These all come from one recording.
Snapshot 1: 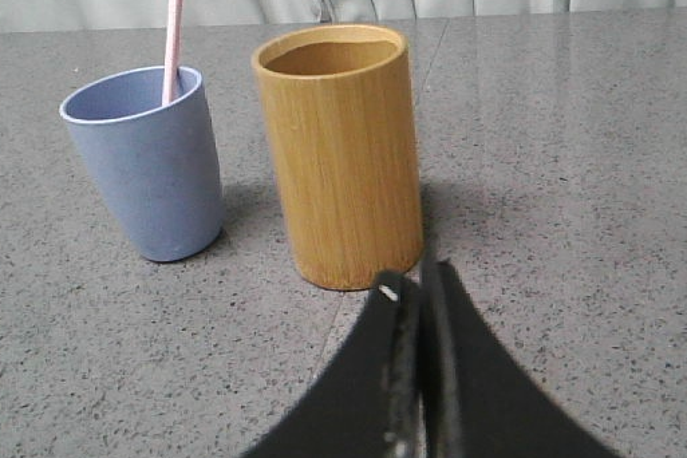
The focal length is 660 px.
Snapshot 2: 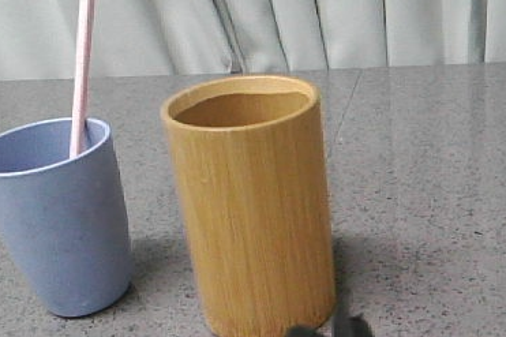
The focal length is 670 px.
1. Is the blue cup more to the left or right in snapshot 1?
left
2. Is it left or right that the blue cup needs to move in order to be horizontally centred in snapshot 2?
right
